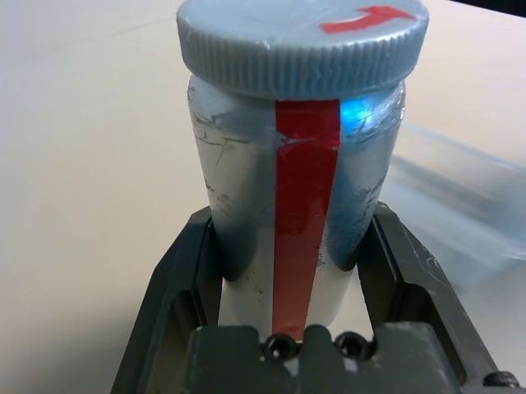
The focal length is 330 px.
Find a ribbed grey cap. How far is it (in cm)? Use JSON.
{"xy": [278, 49], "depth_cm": 5.2}
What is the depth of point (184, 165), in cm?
23.3
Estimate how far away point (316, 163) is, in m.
0.07
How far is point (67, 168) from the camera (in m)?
0.22
